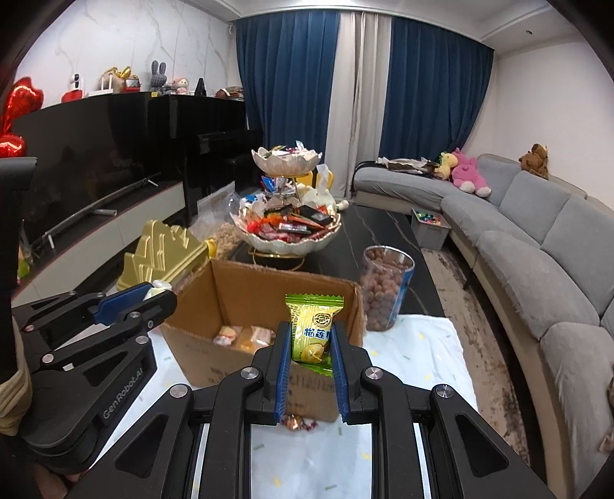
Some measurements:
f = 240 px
Query: Give the depth of the point at column 144, row 271 relative to the camera.
Result: I'd estimate 0.340 m.
Query: What's the range from the camera to the point at column 330, row 104?
Result: It's 2.084 m away.
Query: What's the distance to the point at column 410, row 78 from the camera position?
Result: Looks like 1.802 m.
